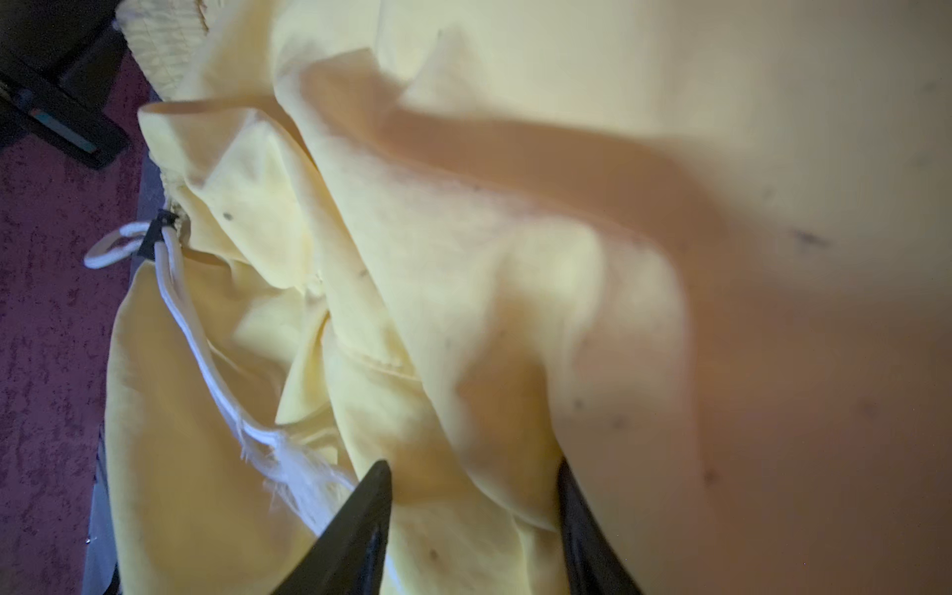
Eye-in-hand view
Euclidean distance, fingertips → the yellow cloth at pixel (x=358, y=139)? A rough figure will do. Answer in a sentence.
The straight-line distance between the gripper tips and the yellow cloth at pixel (x=358, y=139) is 97 mm.
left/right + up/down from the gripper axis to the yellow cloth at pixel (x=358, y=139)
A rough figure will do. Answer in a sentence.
The gripper should go 31 mm to the left and 80 mm up.
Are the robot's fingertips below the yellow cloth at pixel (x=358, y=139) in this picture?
Yes.
